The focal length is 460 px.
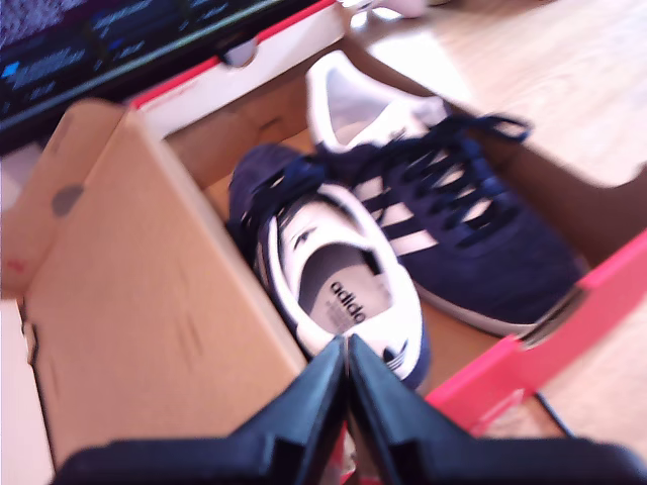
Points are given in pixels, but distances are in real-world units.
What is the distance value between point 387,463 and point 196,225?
22.7 cm

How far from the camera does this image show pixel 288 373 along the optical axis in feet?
0.68

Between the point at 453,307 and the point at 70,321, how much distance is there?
11.18 inches

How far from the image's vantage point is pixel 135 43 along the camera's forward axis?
0.39 metres

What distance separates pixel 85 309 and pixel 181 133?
177 mm

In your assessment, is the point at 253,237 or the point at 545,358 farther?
the point at 253,237

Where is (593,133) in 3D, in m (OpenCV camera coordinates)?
(0.233, -0.107, 0.415)

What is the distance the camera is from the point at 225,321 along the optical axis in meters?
0.24

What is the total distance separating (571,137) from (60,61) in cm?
44.1

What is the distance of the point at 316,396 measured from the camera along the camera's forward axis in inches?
3.70

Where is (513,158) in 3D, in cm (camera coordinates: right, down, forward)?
(13.9, -7.3, 35.8)

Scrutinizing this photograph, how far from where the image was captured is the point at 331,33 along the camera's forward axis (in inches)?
16.84

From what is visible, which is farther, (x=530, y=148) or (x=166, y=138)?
(x=166, y=138)

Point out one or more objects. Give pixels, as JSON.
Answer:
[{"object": "red shoebox", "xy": [566, 334]}]

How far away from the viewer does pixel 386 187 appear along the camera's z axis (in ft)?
1.12

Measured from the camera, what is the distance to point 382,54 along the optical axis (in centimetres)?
57.3

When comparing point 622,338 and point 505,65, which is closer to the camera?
point 622,338

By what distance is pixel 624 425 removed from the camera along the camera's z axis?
0.872 feet
